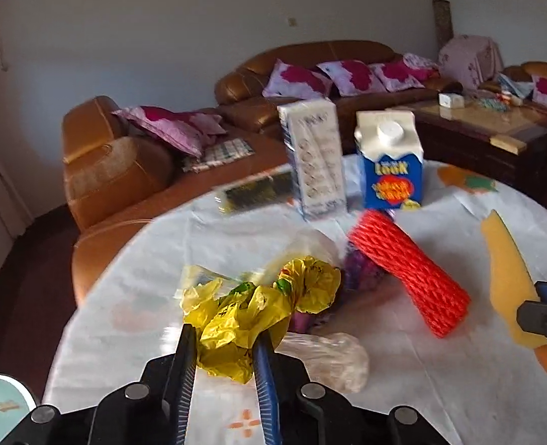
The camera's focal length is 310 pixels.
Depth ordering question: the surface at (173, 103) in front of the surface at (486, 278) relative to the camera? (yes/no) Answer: no
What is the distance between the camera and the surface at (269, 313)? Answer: From the look of it, the surface at (269, 313) is 10.7 centimetres from the camera.
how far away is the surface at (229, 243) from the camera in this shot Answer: Along the camera's viewing axis, the surface at (229, 243) is 33.8 centimetres out.
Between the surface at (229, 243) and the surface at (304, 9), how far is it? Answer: The straight-line distance between the surface at (304, 9) and the surface at (229, 243) is 317.8 centimetres.
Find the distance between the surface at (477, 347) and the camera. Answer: The surface at (477, 347) sits 18.2 centimetres from the camera.
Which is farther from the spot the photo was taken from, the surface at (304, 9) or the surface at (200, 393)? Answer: Given the surface at (304, 9) and the surface at (200, 393), the farther one from the lens is the surface at (304, 9).
